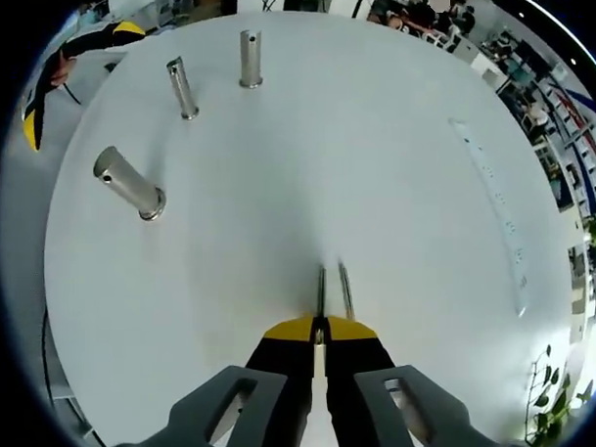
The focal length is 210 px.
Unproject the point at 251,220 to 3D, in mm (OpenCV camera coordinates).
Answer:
(-32, -2, 137)

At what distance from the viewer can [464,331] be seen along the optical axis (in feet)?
0.406

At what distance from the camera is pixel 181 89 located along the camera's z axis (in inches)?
4.96

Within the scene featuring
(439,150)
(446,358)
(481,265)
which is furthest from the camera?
(439,150)

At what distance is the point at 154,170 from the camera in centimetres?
14.1

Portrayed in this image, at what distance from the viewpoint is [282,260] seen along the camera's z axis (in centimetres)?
13.1

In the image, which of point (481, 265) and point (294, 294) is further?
point (481, 265)

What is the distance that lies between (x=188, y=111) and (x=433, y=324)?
27.9 cm

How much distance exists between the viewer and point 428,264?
0.461 ft

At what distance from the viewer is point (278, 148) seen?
0.517 feet

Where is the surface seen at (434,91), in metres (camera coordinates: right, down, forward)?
(0.223, -0.223, 0.237)

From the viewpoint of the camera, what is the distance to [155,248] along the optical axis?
0.123 meters

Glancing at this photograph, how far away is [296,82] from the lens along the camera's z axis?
18.9 cm

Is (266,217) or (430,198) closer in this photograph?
(266,217)

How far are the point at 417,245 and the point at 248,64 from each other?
224 mm

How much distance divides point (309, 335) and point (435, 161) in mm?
205

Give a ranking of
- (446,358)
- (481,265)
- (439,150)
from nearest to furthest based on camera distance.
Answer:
(446,358) < (481,265) < (439,150)

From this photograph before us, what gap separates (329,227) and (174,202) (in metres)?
0.115

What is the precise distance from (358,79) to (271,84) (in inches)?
4.38

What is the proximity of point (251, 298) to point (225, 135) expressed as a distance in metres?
0.130

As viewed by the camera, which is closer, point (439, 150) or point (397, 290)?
point (397, 290)

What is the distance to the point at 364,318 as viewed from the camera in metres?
0.123

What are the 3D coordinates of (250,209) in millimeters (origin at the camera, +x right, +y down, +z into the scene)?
(-33, -9, 139)
